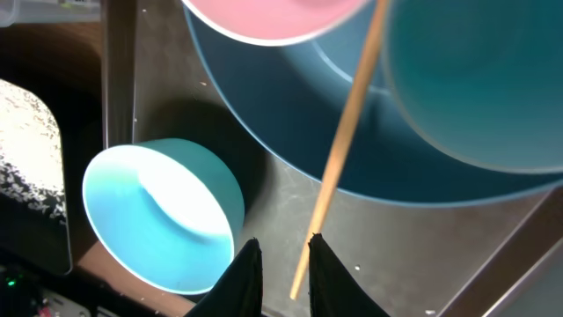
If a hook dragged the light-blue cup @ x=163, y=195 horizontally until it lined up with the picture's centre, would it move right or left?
right

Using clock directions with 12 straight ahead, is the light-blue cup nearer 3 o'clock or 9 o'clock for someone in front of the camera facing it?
3 o'clock

